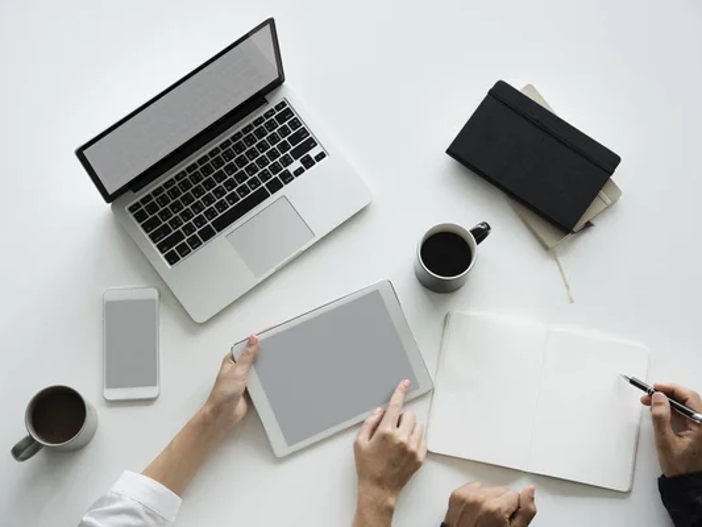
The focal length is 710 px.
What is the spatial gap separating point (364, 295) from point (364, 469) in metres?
0.27

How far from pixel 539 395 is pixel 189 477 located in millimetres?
571

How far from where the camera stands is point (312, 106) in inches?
49.2

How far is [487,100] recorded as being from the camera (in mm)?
1220

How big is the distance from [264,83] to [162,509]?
0.69m

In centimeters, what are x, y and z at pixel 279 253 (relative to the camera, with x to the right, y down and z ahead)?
(-12, -2, 118)

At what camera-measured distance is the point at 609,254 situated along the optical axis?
3.97 ft

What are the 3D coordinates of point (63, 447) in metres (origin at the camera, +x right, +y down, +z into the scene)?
(-0.44, 0.28, 1.09)

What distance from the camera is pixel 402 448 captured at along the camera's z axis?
111 cm

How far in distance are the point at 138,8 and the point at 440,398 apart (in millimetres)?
861

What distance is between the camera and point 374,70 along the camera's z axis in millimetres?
1263

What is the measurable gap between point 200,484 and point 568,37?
100 centimetres

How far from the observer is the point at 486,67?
127 cm

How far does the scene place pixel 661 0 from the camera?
51.0 inches

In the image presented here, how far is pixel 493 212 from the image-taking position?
1218mm

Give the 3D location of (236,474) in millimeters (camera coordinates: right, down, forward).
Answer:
(-184, 339, 1141)

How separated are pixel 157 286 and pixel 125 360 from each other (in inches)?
5.1

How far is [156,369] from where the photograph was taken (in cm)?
115
